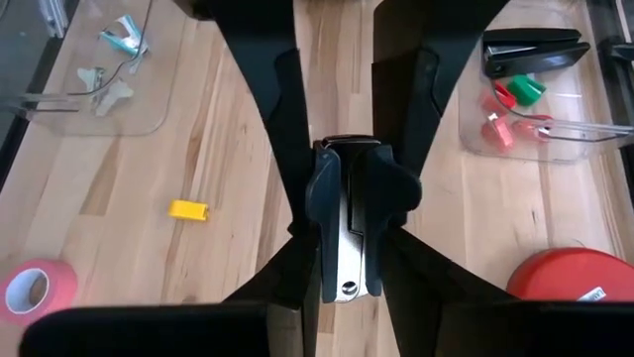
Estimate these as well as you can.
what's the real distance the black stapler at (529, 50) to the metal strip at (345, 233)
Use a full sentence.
Measured in 3D, the distance from the black stapler to the metal strip is 413 mm.

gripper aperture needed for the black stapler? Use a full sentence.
A gripper closing on the black stapler needs an opening of about 53 mm.

